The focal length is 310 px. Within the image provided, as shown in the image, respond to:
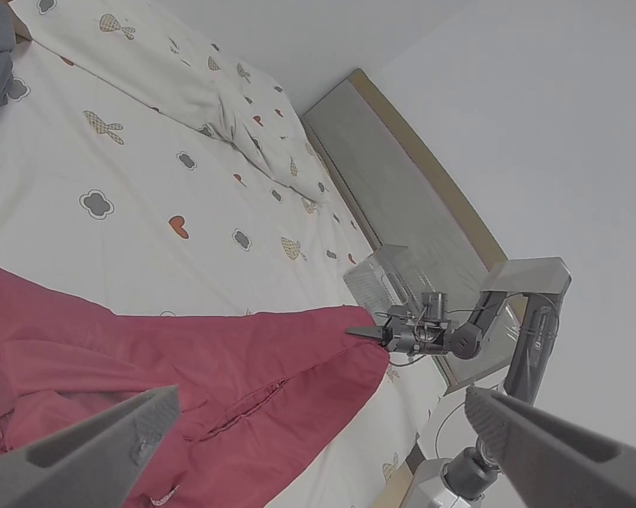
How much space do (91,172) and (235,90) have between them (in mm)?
595

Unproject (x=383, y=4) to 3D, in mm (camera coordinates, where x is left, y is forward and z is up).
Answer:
(-294, 1106, 1115)

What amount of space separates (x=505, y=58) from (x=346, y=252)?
1.25m

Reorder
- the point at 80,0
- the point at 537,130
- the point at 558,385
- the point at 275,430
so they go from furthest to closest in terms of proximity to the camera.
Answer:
the point at 537,130, the point at 558,385, the point at 80,0, the point at 275,430

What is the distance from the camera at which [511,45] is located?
3.741 feet

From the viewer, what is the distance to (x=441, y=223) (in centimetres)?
114.0

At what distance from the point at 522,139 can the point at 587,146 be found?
0.955ft

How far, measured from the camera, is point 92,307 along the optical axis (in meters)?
0.24

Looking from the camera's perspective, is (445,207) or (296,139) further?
(445,207)

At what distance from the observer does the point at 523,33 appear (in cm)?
110.8

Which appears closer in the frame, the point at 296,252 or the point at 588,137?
the point at 296,252

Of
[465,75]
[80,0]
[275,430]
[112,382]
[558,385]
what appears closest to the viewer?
[112,382]

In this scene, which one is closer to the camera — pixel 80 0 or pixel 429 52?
pixel 80 0

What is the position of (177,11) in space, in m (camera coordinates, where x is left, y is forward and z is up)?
(0.469, 0.787, 0.804)

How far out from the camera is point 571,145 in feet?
3.33

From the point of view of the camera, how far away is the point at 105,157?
388 millimetres

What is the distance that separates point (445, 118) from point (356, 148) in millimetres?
450

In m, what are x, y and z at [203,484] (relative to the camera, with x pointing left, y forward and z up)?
(0.110, 0.245, -0.225)

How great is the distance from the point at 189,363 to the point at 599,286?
139.1 centimetres

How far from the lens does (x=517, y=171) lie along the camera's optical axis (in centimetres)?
112.5

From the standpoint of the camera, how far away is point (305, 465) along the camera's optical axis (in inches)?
13.90

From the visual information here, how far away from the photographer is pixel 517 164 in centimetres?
112.6

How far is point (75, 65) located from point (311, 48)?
1.05 m
